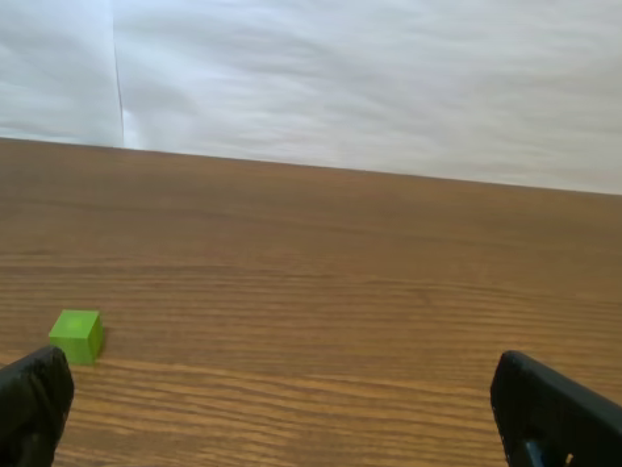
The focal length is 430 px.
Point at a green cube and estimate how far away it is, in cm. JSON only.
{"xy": [75, 336], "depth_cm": 29.7}
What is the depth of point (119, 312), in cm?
35.4
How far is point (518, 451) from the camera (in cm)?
8.8
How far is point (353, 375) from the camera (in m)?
0.32
